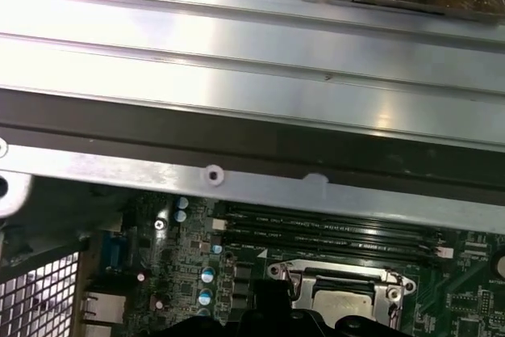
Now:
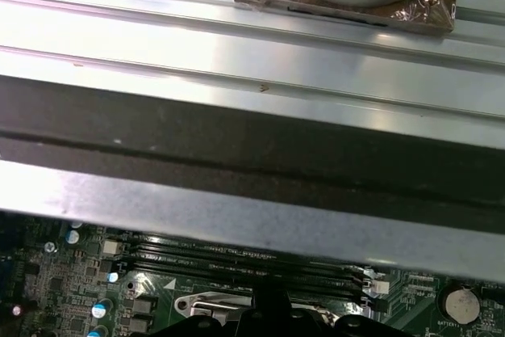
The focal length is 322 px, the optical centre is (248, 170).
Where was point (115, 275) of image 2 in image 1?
[219, 247]
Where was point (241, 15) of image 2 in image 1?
[309, 8]
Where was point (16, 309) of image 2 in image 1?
[140, 276]
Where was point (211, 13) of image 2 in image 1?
[280, 6]
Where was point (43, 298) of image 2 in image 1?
[156, 267]
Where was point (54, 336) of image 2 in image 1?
[168, 297]
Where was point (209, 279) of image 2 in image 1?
[296, 248]
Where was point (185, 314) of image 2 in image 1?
[277, 278]
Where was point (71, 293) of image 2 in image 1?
[179, 263]
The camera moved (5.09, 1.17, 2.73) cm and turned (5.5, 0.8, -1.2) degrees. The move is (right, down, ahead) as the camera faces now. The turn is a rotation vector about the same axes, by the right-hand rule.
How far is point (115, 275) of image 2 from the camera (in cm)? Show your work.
In image 1: (219, 247)
Lens distortion: small
Without the rotation = (219, 247) rotated by (-5.5, -0.8, 1.2) degrees = (212, 280)
Parallax in x = 212 − 115 = 97 px
Pixels from centre = 212 − 248 = -36 px
Depth = (focal length × move right − pixels from centre × move ahead) / parallax = (322 × 5.09 − (-36) × 2.73) / 97 = (1638.98 − (-98.28)) / 97 = 1737.26 / 97 = 17.9 cm
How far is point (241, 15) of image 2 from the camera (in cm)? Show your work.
In image 1: (309, 8)
Lens distortion: small
Without the rotation = (309, 8) rotated by (-5.5, -0.8, 1.2) degrees = (305, 47)
Parallax in x = 305 − 241 = 64 px
Pixels from centre = 305 − 248 = 57 px
Depth = (focal length × move right − pixels from centre × move ahead) / parallax = (322 × 5.09 − 57 × 2.73) / 64 = (1638.98 − 155.61) / 64 = 1483.37 / 64 = 23.2 cm
